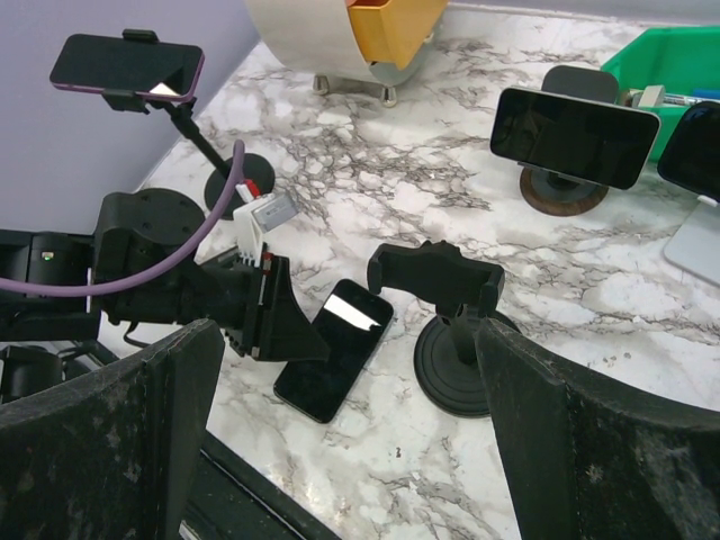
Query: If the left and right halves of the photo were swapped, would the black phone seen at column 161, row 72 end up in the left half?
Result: No.
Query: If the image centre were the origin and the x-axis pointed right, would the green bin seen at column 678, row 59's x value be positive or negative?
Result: Positive.
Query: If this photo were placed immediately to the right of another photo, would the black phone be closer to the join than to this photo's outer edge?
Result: Yes.
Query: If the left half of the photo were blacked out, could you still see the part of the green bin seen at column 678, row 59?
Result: Yes.
